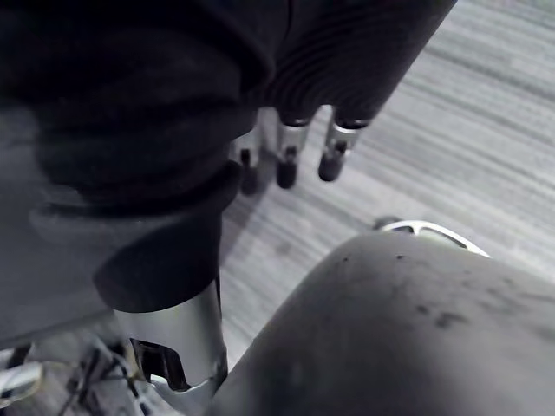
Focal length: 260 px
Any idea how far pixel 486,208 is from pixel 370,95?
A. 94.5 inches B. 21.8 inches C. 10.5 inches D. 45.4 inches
B. 21.8 inches
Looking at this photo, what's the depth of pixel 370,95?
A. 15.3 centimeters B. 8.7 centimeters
B. 8.7 centimeters
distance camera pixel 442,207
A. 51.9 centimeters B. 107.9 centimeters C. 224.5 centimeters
A. 51.9 centimeters
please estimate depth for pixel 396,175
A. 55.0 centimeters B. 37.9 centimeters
A. 55.0 centimeters
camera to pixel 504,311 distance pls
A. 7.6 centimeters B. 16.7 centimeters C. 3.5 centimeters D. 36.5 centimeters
A. 7.6 centimeters
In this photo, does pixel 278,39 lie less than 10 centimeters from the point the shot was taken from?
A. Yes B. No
A. Yes
